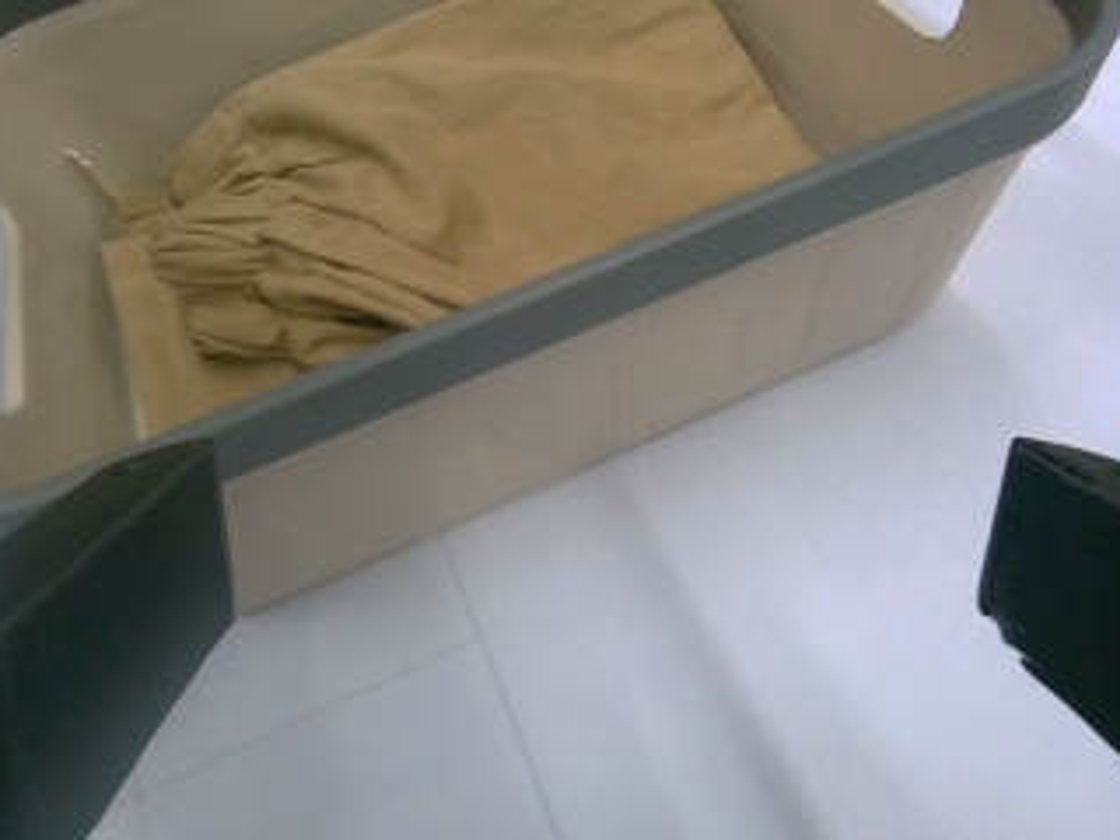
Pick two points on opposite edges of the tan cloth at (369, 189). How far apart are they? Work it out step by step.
Real size ~ 20.5 cm
Endpoints: (158, 277), (734, 39)
Size in pixels = sqrt((734 - 158)**2 + (277 - 39)**2) = 623 px
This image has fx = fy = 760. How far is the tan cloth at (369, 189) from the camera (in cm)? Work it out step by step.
Depth = focal length * real size / size in pixels = 760 * 20.5 / 623 = 25.0 cm
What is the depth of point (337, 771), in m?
0.181
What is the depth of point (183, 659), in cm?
7.7
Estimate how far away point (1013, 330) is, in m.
0.217
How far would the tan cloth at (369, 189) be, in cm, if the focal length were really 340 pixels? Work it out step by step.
Depth = focal length * real size / size in pixels = 340 * 20.5 / 623 = 11.2 cm
